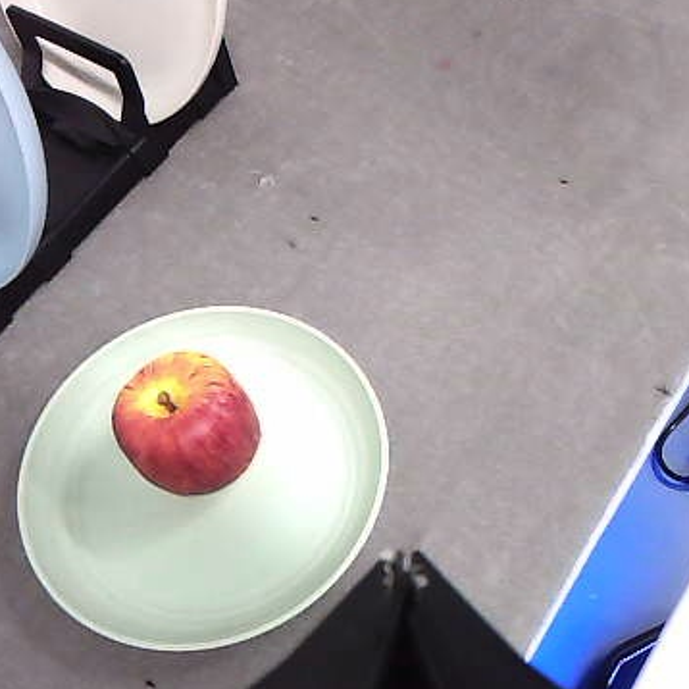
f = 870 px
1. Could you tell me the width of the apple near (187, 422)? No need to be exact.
roughly 8 centimeters
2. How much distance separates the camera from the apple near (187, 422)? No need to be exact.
Close to 45 centimeters.
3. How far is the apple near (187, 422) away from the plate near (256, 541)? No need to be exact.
Best guess: 8 centimeters.
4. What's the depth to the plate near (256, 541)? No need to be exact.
Roughly 48 centimeters.
